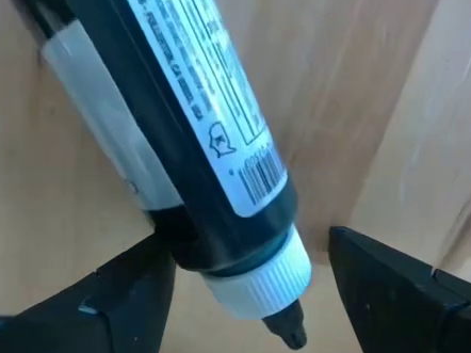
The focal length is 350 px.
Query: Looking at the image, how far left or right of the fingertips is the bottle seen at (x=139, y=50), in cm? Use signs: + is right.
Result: -2.6
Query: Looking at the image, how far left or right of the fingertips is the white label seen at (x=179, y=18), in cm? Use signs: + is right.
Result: -1.9
